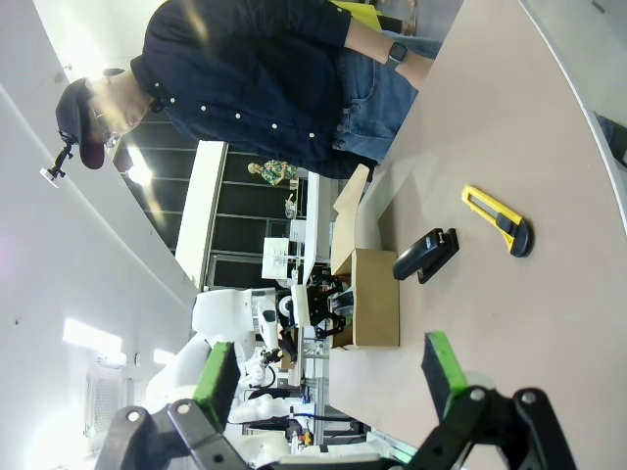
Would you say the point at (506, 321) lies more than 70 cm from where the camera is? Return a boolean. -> false
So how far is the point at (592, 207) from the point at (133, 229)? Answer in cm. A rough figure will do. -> 382 cm
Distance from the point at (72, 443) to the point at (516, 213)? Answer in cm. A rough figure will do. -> 307 cm
